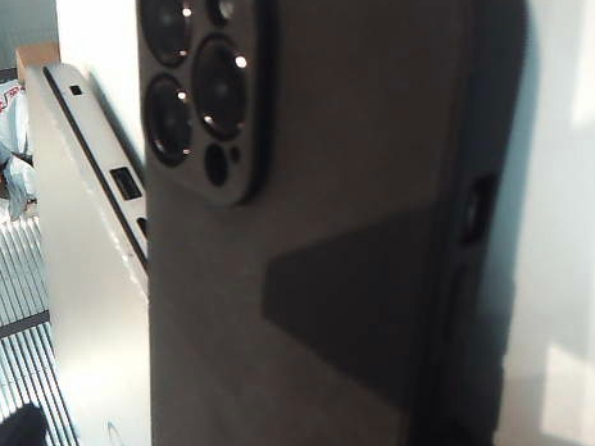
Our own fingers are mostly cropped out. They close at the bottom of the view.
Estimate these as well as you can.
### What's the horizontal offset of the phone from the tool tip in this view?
13 millimetres right

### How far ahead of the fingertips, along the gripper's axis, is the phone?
11 millimetres

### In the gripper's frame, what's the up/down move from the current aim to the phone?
57 millimetres up

